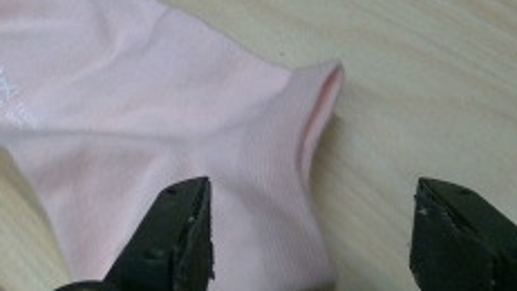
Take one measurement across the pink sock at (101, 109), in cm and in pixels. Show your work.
Physical span ≈ 8.5 cm
Endpoints: (49, 221), (154, 0)
Apparent span = √((154 − 49)² + (221 − 0)²) = 245 px
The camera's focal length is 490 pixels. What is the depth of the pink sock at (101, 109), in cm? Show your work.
Distance from the camera = focal length × physical span ÷ apparent span = 490 × 8.5 ÷ 245 = 17.0 cm
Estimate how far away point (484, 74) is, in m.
0.148
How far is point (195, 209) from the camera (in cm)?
8.8
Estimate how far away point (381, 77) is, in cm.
15.2
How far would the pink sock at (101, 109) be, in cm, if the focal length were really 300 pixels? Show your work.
Distance from the camera = focal length × physical span ÷ apparent span = 300 × 8.5 ÷ 245 = 10.4 cm
